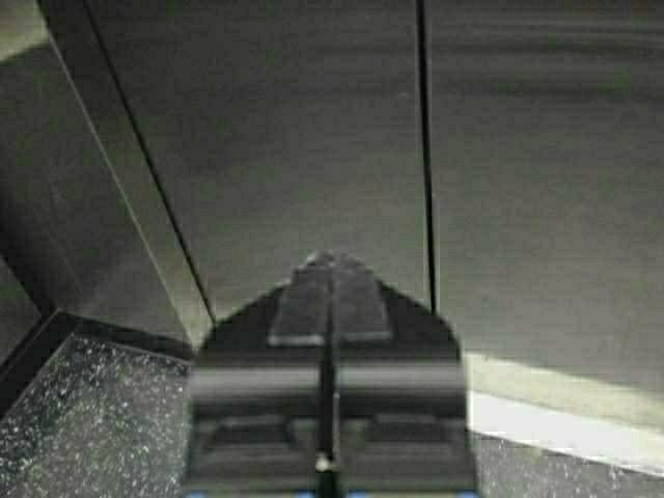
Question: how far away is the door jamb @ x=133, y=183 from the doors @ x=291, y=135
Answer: 0.291m

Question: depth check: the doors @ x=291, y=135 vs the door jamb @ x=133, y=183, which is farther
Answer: the door jamb

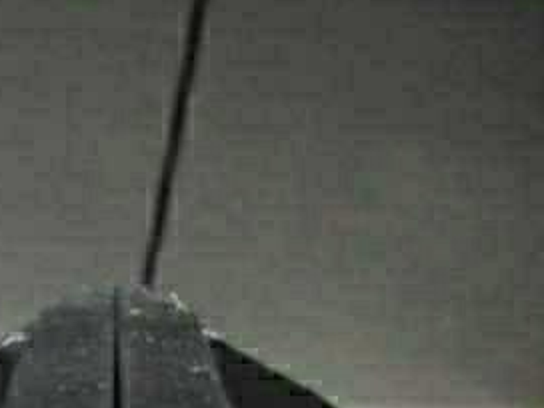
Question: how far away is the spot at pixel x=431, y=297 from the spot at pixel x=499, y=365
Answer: 0.110m

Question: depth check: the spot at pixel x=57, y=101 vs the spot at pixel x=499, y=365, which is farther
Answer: the spot at pixel x=499, y=365

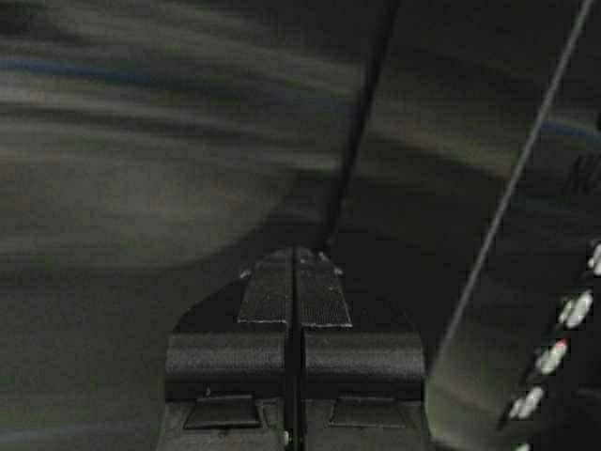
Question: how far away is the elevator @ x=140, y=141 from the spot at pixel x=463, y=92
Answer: 0.112m

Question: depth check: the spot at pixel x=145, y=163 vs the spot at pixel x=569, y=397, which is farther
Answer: the spot at pixel x=569, y=397

